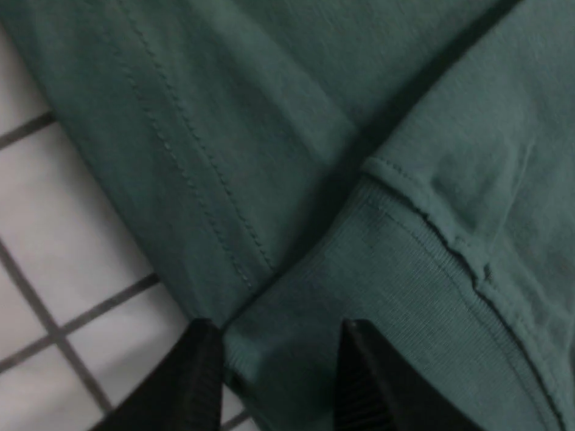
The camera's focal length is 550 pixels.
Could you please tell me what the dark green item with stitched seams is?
It is a piece of fabric that looks like part of a garment.
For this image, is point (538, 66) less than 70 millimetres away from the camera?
no
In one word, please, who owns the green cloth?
I can't tell who owns it from the photo.
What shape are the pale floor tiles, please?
Four-sided, with straight edges
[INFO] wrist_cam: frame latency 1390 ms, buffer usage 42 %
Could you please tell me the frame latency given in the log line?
1390 ms
